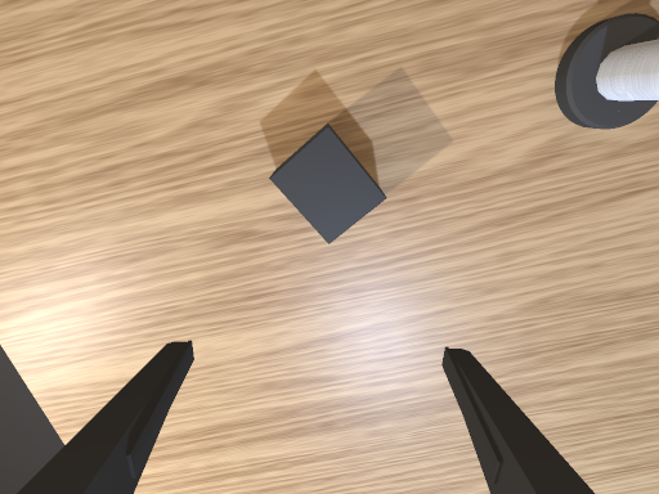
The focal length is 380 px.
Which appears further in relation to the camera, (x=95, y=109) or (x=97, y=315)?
(x=97, y=315)

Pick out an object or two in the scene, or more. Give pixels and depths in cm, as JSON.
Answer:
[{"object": "box", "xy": [327, 184], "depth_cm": 31.7}]

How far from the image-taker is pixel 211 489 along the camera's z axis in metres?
0.513

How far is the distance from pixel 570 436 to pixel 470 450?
129 millimetres

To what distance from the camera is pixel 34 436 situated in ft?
4.253

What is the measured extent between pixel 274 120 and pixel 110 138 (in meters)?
0.155

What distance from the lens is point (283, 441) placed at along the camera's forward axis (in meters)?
0.485

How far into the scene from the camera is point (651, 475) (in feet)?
1.682

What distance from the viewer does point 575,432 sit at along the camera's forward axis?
484 mm

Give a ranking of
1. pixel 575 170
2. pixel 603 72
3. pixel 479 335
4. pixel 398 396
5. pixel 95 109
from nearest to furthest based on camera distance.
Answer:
pixel 603 72 < pixel 95 109 < pixel 575 170 < pixel 479 335 < pixel 398 396

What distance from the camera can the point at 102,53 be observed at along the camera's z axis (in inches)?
12.85

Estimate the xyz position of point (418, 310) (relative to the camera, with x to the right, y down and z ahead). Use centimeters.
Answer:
(9.9, 7.1, 41.9)

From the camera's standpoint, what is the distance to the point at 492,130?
35.2 cm

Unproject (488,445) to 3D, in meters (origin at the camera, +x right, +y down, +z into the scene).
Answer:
(0.030, 0.037, 0.071)

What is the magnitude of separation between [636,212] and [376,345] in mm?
301

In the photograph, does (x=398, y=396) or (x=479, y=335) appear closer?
(x=479, y=335)

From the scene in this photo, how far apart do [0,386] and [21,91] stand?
1.324m

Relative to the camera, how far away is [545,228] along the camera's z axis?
38.7cm
